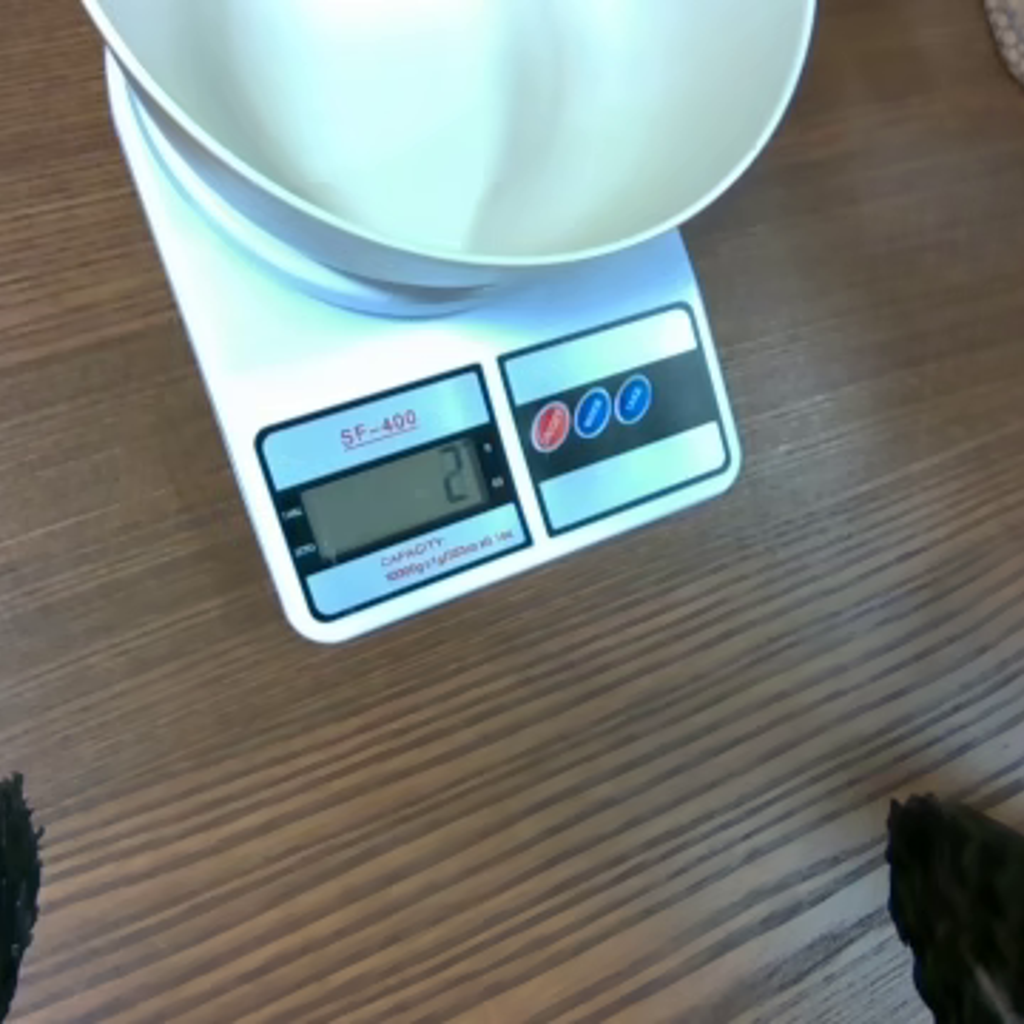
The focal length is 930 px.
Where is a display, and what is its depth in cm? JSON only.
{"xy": [399, 496], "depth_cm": 25.8}
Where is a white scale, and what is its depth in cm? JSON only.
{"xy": [456, 442], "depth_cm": 26.3}
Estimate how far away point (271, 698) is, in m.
0.261
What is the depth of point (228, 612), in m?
0.259
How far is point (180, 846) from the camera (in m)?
0.251
